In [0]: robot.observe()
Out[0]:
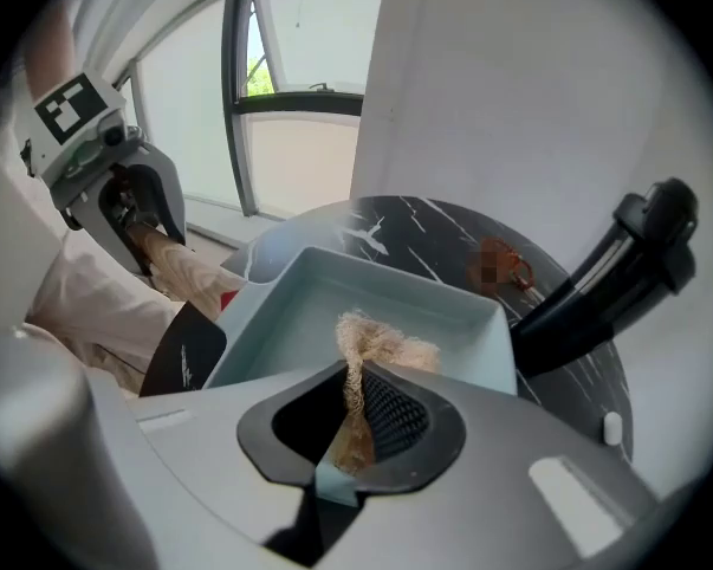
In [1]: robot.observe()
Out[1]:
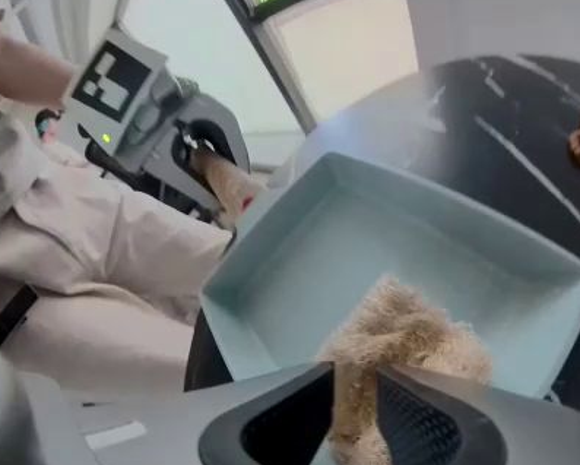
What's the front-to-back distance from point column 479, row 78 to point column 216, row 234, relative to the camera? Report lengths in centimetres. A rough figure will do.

31 cm

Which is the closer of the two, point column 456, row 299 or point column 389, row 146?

point column 456, row 299

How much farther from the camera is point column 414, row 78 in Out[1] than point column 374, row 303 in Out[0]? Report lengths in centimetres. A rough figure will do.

7 cm

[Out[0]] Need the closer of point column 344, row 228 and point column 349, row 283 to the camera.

point column 349, row 283

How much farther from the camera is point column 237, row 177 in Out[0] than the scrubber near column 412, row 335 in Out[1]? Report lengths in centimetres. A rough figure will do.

91 cm

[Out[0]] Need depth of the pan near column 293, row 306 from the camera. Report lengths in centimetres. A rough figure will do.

16 cm

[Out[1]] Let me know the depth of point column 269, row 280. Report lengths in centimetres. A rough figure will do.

19 cm

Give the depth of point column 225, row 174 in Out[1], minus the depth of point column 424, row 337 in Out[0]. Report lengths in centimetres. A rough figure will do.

6 cm

